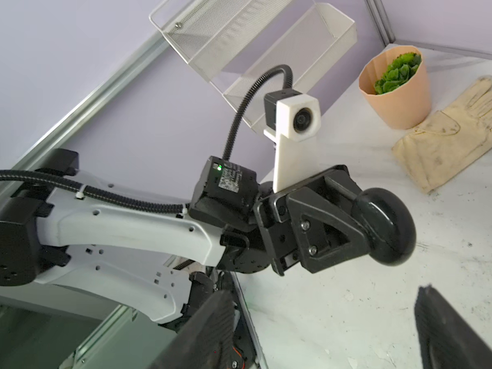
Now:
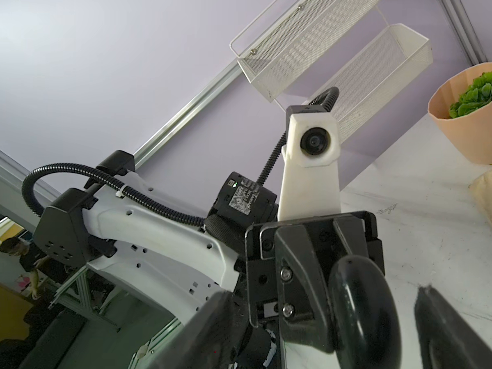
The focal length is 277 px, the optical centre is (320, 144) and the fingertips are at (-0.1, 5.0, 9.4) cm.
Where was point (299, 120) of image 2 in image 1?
[290, 104]
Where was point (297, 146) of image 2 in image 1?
[291, 125]
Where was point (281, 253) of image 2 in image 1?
[299, 211]
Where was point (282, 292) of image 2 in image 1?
[306, 239]
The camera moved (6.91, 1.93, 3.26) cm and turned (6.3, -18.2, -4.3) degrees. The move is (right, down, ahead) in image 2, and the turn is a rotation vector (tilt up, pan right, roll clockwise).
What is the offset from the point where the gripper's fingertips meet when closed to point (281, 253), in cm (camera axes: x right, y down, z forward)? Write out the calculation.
Match in image 1: (299, 211)
Lens distortion: small
With the camera's turn undone = (299, 211) rotated by (-6.3, 18.2, 4.3) degrees = (383, 248)
Shift in x = 383 - 281 = 102 px
Pixels from centre = 383 - 320 = 63 px
Depth = (focal length · move right - pixels from centre · move ahead) / shift = (277 · 6.91 - 63 · 3.26) / 102 = (1914.07 - 205.38) / 102 = 1708.69 / 102 = 16.8 cm
Right of the camera ≈ -2.4 cm
Down from the camera ≈ 6.1 cm
From the fingertips = (right, down, depth) - fingertips = (-2.4, 6.1, 16.8) - (-0.1, 5.0, 9.4) = (-2.3, 1.1, 7.4) cm
Would the fingertips close on that exact spot? no
